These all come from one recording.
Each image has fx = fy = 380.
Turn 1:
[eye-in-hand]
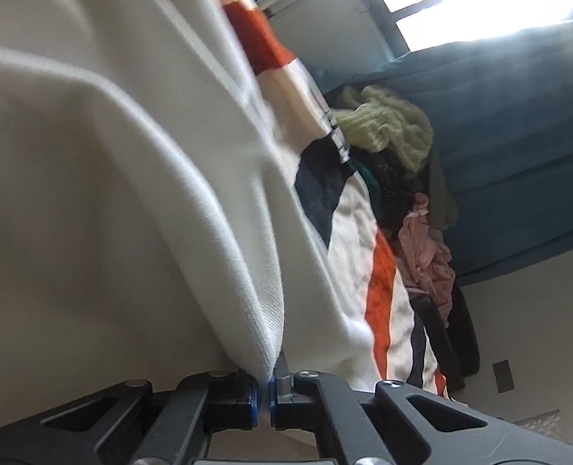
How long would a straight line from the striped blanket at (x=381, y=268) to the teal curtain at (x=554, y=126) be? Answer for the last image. approx. 1.64 metres
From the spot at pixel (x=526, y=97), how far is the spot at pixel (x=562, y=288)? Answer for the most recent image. approx. 1.13 metres
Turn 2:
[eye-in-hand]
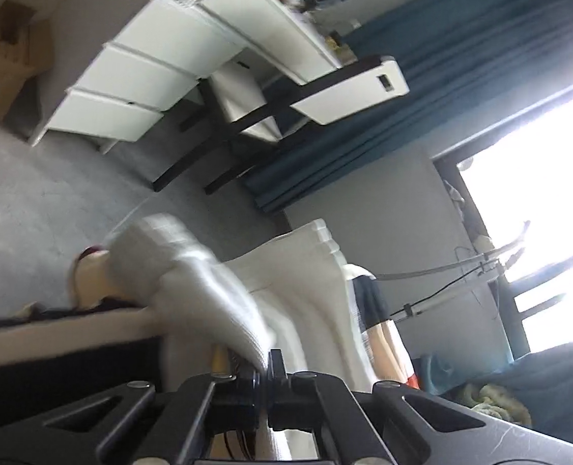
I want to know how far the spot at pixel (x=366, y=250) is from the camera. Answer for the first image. approx. 0.60 metres
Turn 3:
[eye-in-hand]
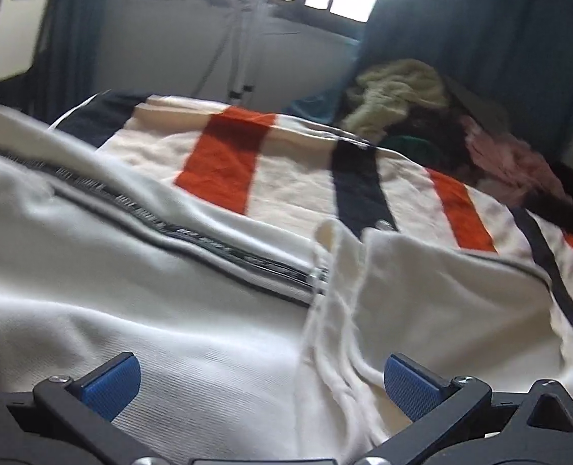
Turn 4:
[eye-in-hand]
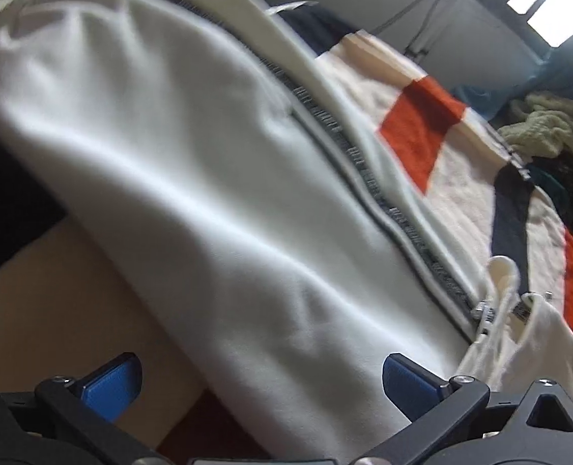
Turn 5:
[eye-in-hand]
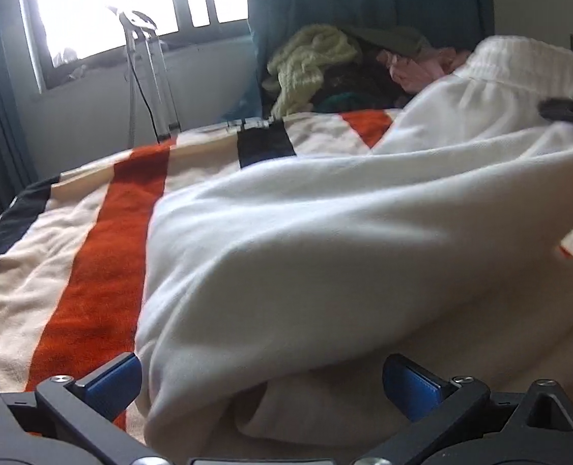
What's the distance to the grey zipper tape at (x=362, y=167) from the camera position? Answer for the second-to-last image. approx. 0.29 metres
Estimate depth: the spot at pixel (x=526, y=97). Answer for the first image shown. approx. 1.49 metres
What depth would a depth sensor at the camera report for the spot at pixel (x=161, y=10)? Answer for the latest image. approx. 1.70 metres
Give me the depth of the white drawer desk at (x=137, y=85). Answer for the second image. approx. 1.02 metres
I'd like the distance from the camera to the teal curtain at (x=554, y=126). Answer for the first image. approx. 1.54 metres
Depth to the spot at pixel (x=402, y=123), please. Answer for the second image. approx. 1.83 metres
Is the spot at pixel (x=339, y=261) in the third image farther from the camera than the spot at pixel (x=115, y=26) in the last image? nope
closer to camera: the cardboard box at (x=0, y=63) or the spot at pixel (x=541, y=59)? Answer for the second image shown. the cardboard box at (x=0, y=63)
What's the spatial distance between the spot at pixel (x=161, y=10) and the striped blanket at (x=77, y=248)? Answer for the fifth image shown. approx. 1.81 metres
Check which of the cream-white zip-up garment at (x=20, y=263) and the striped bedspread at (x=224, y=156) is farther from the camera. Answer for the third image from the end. the striped bedspread
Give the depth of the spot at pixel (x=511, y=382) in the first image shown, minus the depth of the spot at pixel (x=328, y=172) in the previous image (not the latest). 1.34 metres
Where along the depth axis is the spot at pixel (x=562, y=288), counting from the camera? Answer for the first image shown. approx. 1.82 metres
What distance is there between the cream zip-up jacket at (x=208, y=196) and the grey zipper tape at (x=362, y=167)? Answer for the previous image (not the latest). approx. 0.13 metres
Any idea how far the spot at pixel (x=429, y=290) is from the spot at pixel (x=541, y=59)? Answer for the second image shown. approx. 1.38 metres
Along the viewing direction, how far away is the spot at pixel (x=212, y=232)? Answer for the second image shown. approx. 1.66 metres
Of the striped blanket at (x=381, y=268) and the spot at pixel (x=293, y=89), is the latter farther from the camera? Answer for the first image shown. nope
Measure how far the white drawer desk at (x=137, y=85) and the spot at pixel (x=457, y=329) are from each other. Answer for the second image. approx. 1.77 metres
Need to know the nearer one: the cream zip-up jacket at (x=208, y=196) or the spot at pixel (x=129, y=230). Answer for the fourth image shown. the spot at pixel (x=129, y=230)
